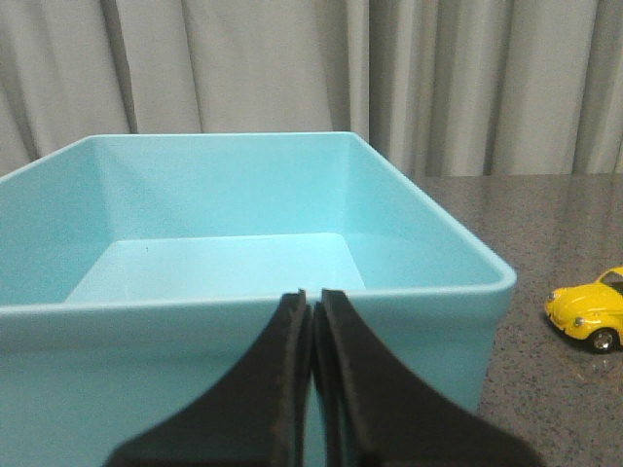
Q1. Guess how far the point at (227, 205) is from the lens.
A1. The camera is 44.8 cm from the point at (227, 205).

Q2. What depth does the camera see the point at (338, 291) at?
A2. 12.6 cm from the camera.

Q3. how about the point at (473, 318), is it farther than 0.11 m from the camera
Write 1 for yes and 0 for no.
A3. 1

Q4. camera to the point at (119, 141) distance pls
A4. Approximately 42.2 cm.

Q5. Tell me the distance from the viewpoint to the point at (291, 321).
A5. About 10.5 cm from the camera.

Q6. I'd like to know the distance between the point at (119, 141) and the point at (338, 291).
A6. Close to 35.4 cm.

